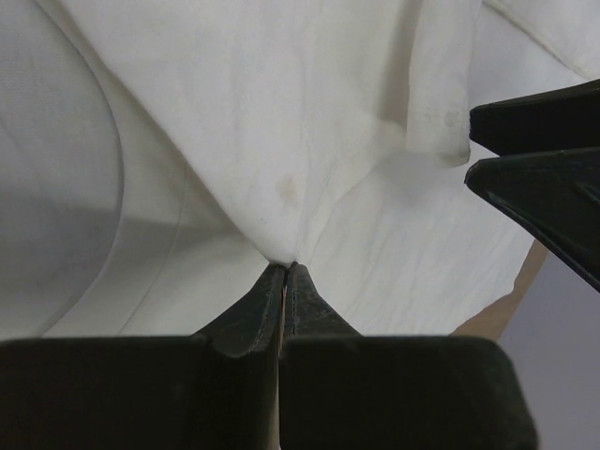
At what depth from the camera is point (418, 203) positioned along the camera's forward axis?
0.836 feet

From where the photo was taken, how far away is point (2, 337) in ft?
0.37

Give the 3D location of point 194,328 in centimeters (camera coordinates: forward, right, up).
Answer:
(16.5, -4.9, -4.4)

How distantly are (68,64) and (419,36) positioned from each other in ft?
0.44

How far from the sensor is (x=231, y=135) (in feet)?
0.42

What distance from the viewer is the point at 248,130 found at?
0.435 feet

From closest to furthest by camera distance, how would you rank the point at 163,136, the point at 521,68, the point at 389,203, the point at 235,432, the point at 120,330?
the point at 235,432 < the point at 163,136 < the point at 120,330 < the point at 389,203 < the point at 521,68

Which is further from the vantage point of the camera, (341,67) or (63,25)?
(341,67)

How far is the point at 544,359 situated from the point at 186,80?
83.3 centimetres

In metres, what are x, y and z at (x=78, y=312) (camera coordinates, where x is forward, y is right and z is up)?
(0.127, -0.078, -0.029)

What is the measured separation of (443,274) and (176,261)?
273 mm

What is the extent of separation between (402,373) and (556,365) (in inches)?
33.40

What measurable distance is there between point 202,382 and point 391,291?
0.858ft

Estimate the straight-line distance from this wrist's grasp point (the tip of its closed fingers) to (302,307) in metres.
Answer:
0.06

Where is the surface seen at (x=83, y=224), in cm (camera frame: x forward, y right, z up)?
(11.6, -7.0, 0.2)

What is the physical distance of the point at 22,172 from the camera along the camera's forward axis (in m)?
0.10

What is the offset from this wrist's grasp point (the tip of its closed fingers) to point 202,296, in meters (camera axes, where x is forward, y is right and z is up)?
(0.011, -0.038, -0.013)

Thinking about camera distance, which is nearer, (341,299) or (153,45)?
(153,45)

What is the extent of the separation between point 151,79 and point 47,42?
0.083 feet

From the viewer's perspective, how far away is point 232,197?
13.3 cm

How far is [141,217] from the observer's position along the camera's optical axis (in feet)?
0.42

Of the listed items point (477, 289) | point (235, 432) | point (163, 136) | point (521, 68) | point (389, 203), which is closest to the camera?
point (235, 432)

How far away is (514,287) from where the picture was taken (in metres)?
0.60

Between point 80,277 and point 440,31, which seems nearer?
point 80,277

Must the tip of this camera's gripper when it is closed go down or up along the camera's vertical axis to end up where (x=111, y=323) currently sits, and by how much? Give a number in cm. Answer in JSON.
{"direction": "down", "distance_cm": 1.9}

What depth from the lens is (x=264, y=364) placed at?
0.206ft

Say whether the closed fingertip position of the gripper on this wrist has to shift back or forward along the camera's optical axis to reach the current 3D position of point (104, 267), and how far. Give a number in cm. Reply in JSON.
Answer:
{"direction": "back", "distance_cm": 2.3}
